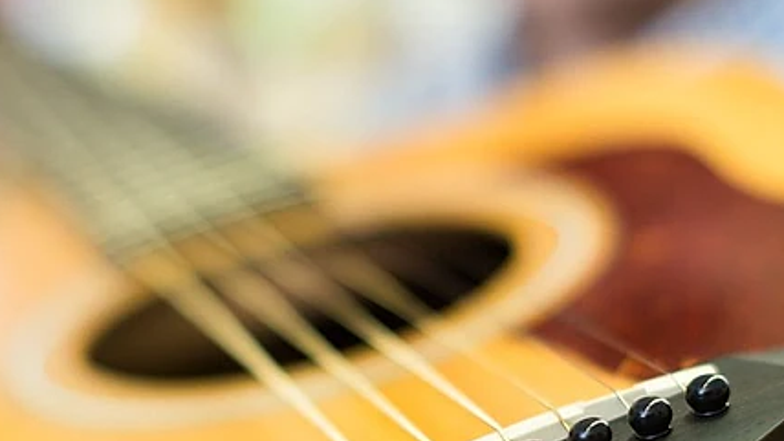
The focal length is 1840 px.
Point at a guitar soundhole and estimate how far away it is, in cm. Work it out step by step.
Position in the image: (391, 249)
Edges: (98, 366), (508, 246)
Size in pixels = sqrt((508 - 98)**2 + (366 - 246)**2) = 427 px
True size ~ 9.8 cm
Distance from the camera = focal length * true size / size in pixels = 1840 * 9.8 / 427 = 42.2 cm
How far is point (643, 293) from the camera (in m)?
0.359
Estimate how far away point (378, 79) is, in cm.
58.0
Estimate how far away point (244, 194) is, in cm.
44.6
